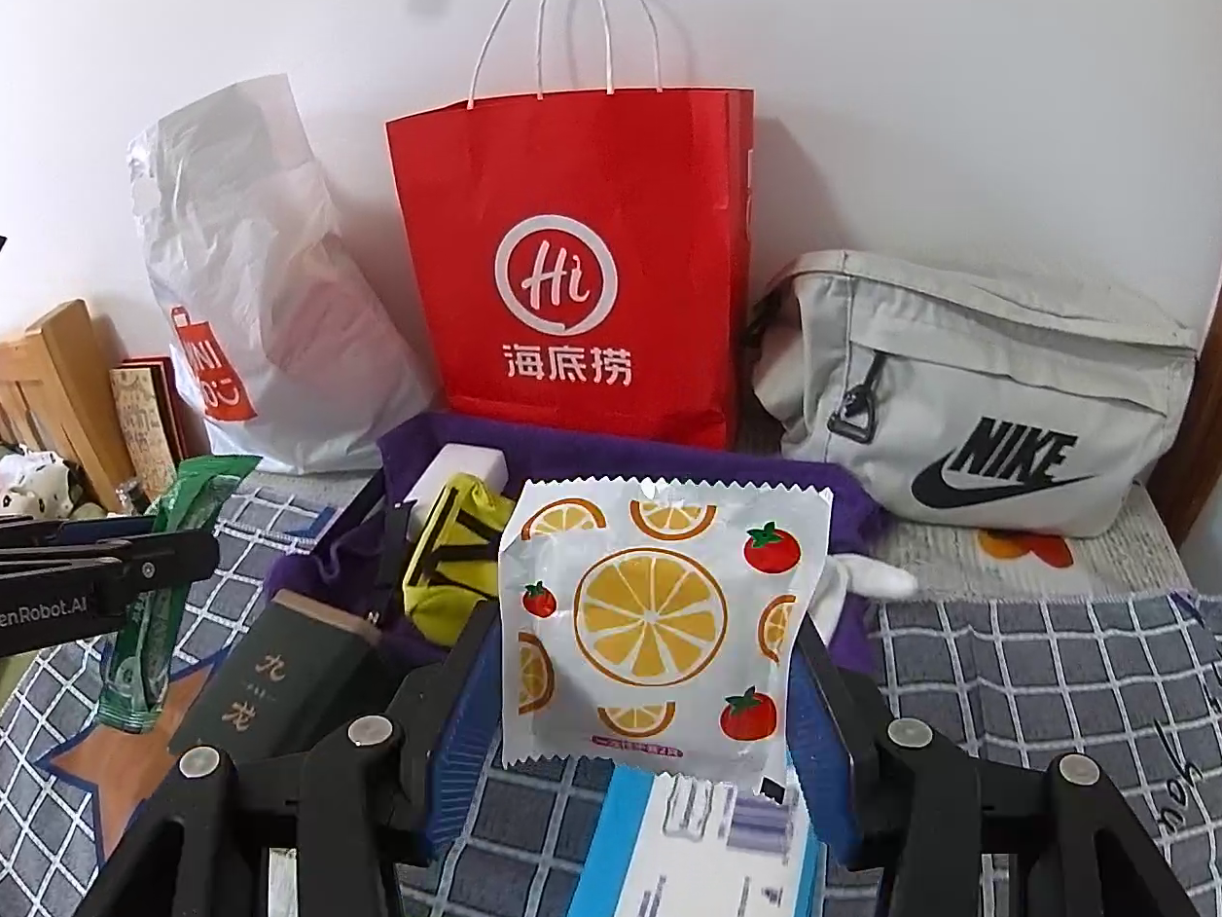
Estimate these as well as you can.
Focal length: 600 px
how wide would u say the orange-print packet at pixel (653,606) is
My estimate is 5.5 centimetres.

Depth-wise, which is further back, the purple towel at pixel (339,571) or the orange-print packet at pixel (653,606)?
the purple towel

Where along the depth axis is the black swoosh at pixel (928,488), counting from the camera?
Around 38.2 centimetres.

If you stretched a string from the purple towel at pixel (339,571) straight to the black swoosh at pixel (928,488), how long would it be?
Around 40.0 centimetres.

